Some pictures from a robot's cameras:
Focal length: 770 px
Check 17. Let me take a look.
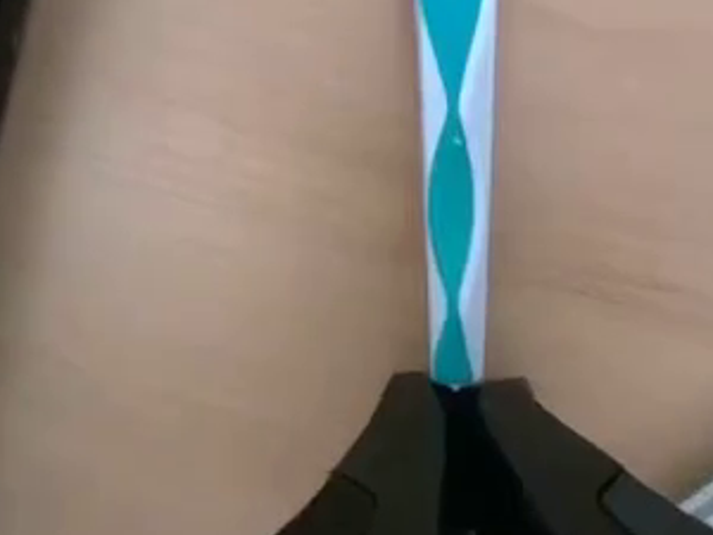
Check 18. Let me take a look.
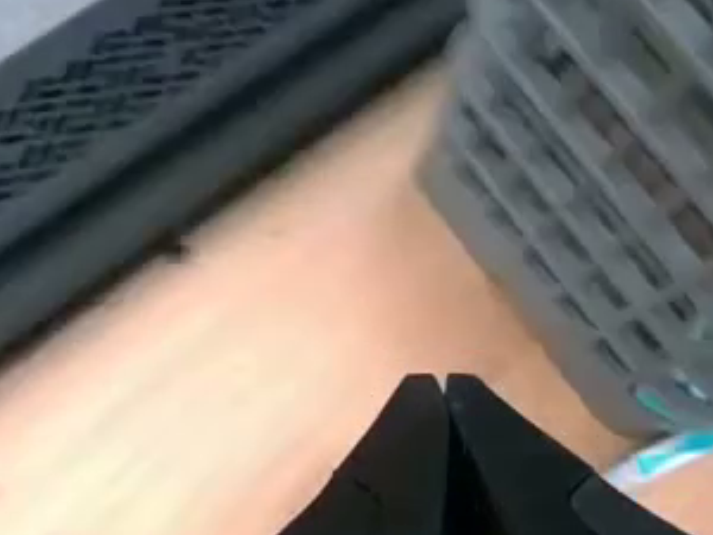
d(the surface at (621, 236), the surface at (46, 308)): 11 centimeters
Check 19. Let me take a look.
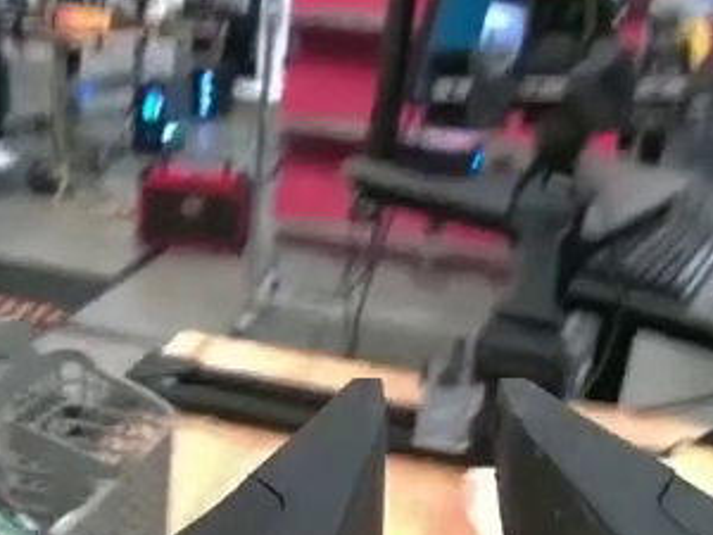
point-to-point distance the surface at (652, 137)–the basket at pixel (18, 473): 47 centimeters
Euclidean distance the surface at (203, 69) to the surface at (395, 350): 284 centimeters
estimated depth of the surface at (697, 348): 107 centimeters
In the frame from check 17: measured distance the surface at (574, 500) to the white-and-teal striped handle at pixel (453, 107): 5 centimeters
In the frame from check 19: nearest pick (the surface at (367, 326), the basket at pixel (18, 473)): the basket at pixel (18, 473)
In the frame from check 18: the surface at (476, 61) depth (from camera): 13 centimeters
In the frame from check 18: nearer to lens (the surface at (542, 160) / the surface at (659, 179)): the surface at (659, 179)
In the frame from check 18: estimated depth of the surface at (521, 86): 12 centimeters
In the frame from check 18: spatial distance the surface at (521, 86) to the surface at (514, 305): 6 centimeters
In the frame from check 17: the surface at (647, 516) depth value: 6 centimeters
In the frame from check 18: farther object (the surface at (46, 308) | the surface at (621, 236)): the surface at (46, 308)
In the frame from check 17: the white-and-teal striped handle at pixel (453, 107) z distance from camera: 9 centimeters
